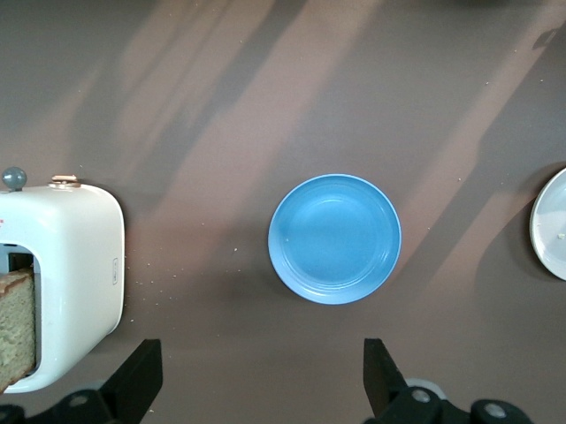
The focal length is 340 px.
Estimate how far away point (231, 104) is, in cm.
50.2
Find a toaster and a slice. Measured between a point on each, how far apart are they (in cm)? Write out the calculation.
Toaster: pixel (62, 227), depth: about 36.3 cm
Slice: pixel (16, 284), depth: about 34.5 cm
Offset across the image: about 6.7 cm
Depth offset = 36.3 - 34.5 = 1.8 cm
Total distance = sqrt(offset across the image^2 + depth offset^2) = sqrt(6.7^2 + 1.8^2) = 6.9 cm
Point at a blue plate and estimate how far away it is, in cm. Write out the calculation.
Pixel: (334, 229)
Opposite edges: (288, 285), (381, 192)
Size in the image = sqrt((381 - 288)^2 + (285 - 192)^2) = 132 px
True size: about 19.8 cm
Depth = focal length * true size / size in the image = 340 * 19.8 / 132 = 51.0 cm
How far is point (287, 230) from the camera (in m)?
0.52
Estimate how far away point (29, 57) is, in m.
0.48
